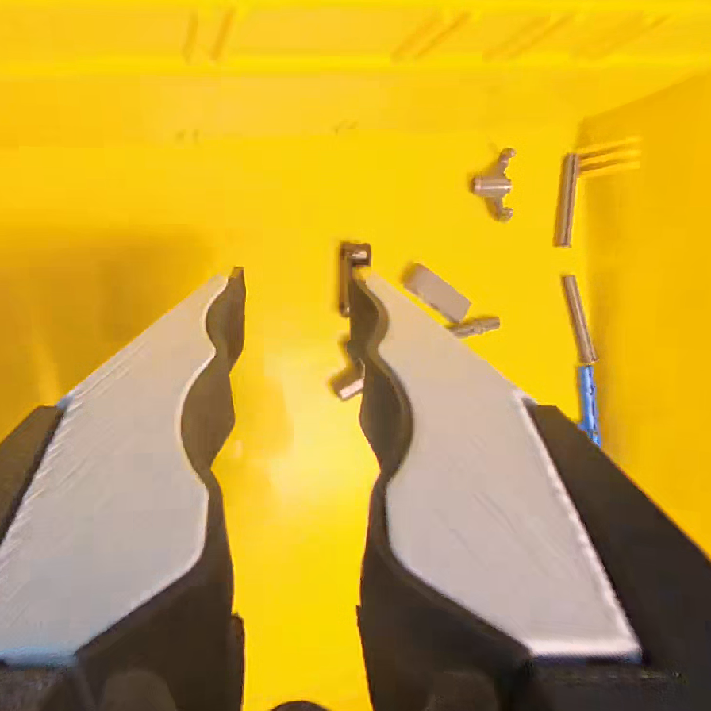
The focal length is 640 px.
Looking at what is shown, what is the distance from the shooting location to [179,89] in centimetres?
14.0

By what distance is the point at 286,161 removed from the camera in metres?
0.188

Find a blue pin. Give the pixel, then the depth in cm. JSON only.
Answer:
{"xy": [589, 393], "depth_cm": 22.8}

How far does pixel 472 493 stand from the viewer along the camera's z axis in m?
0.082

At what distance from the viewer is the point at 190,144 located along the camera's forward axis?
0.582 feet

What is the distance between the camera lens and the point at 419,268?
20.0 cm

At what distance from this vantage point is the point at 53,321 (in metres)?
0.171

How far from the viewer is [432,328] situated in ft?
0.374
